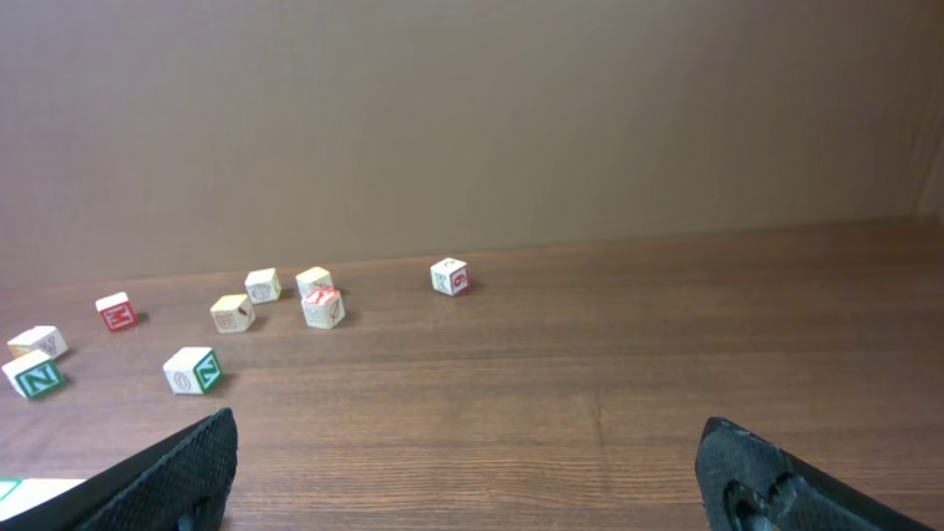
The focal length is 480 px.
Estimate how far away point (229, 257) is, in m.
0.664
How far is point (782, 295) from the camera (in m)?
0.463
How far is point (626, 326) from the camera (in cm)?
44.3
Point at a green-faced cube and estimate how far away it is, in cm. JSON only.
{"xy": [192, 369], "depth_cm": 40.7}
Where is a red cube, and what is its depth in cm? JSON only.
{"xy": [115, 310], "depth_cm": 54.2}
